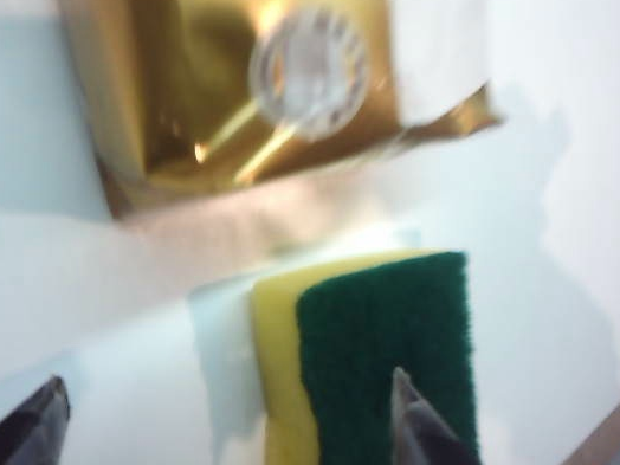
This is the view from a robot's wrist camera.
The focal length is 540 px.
Does the ray from the fingers go within 2 centimetres of the sponge @ 336,323? no
Estimate how much forward motion is left before the fingertips come level with the sponge @ 336,323. 4.8 centimetres or so.
